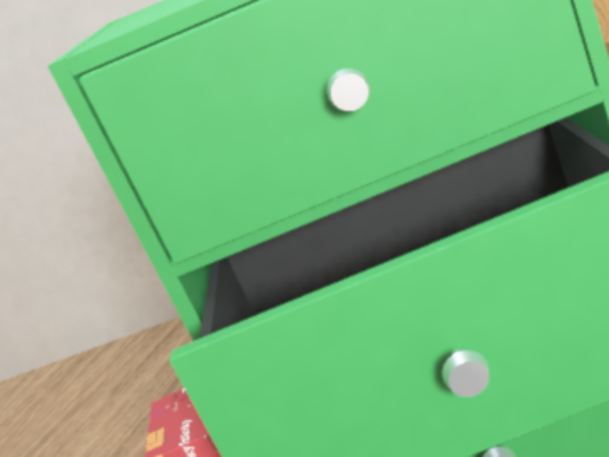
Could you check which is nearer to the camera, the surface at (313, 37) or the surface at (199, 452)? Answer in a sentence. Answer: Pretty sure it's the surface at (313, 37).
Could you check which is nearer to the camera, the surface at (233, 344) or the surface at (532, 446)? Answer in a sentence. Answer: Pretty sure it's the surface at (233, 344).
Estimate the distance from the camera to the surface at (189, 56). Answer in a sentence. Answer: That's 22.4 in.
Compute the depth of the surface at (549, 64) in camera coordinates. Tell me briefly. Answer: 22.8 in, roughly.
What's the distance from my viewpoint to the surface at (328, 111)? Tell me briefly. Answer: Somewhere near 23.0 in.
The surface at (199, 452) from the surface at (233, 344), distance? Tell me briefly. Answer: Around 9.1 in.
